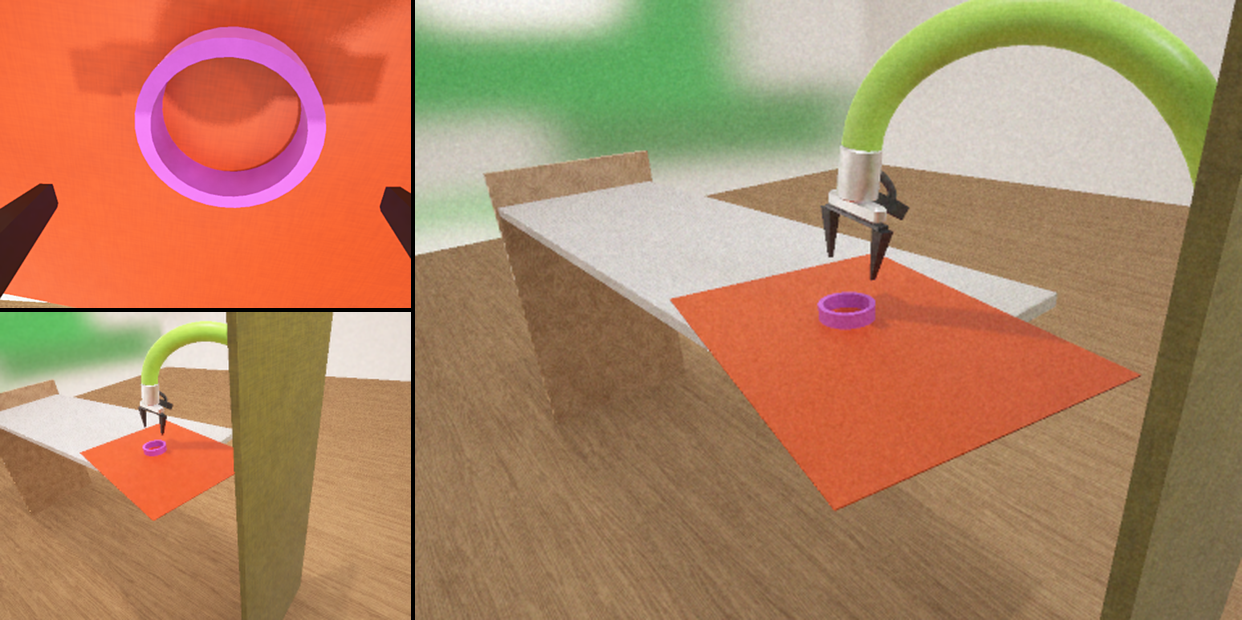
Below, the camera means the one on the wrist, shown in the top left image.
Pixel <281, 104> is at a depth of 164 millimetres.
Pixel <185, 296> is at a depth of 266 millimetres.
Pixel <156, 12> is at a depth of 148 millimetres.
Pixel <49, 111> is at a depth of 185 millimetres.
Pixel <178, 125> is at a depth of 178 millimetres.
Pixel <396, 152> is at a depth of 170 millimetres.
